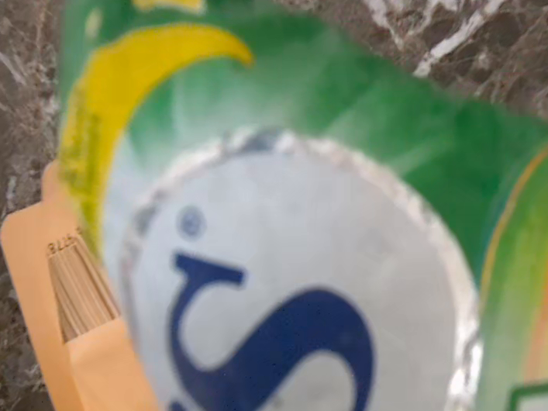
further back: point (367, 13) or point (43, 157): point (43, 157)
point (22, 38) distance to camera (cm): 31.2
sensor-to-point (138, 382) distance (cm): 19.3
